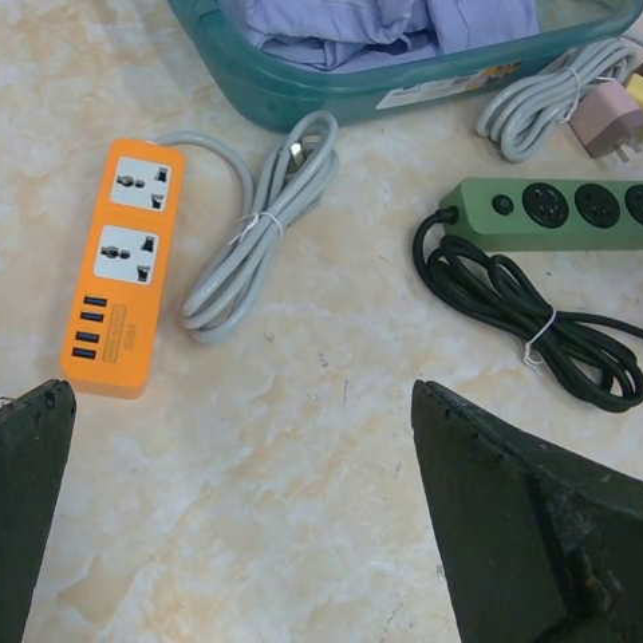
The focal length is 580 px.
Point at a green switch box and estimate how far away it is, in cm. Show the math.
Position in the image: (521, 213)
Opposite edges: (594, 181), (594, 249)
Apparent span = 249 − 181 = 68 px
Real span ≈ 5.1 cm
Distance = focal length × real span ÷ apparent span = 580 × 5.1 ÷ 68 = 43.5 cm
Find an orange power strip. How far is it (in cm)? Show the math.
Position in the image: (111, 327)
Opposite edges: (83, 259), (165, 278)
Apparent span = √((165 − 83)² + (278 − 259)²) = 84 px
Real span ≈ 4.9 cm
Distance = focal length × real span ÷ apparent span = 580 × 4.9 ÷ 84 = 33.8 cm
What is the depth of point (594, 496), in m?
0.08
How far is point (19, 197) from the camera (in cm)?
37.4
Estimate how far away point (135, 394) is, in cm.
33.8
